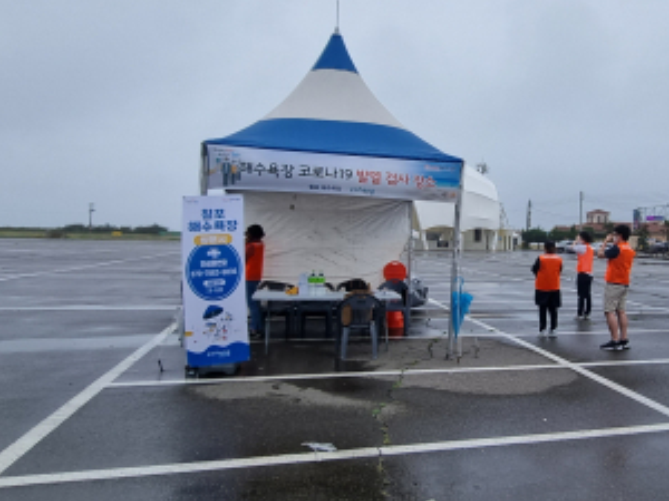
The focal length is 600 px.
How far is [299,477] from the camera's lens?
183 inches

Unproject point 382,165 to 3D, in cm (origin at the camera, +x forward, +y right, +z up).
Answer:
(871, 75, 122)

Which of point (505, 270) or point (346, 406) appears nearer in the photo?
point (346, 406)

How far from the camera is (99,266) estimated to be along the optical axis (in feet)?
94.8

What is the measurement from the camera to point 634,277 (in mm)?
25027

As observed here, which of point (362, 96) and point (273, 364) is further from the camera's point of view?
point (362, 96)

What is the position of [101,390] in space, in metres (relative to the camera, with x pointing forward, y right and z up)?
(7.40, -2.38, -1.49)

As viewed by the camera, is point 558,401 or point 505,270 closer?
point 558,401

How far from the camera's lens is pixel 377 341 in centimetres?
946

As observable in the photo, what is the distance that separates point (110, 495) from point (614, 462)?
11.9 ft

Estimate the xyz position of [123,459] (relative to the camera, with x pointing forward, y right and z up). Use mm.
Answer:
(5249, -1521, -1593)

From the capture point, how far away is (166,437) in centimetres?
573

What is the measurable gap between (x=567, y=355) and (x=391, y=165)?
3.79 m

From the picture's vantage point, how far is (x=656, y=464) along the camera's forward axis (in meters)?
4.39

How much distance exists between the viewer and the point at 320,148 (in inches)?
355

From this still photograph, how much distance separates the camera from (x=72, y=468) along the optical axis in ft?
16.8

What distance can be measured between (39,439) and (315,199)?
6761 millimetres

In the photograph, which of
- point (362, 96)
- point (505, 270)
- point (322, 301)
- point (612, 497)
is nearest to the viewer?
point (612, 497)

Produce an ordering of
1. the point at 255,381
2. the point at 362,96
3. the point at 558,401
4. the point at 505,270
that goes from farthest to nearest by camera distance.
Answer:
1. the point at 505,270
2. the point at 362,96
3. the point at 255,381
4. the point at 558,401

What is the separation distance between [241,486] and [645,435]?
338 centimetres

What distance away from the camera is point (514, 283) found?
21422 mm

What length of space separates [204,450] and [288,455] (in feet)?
2.31

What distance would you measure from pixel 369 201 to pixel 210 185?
383 cm
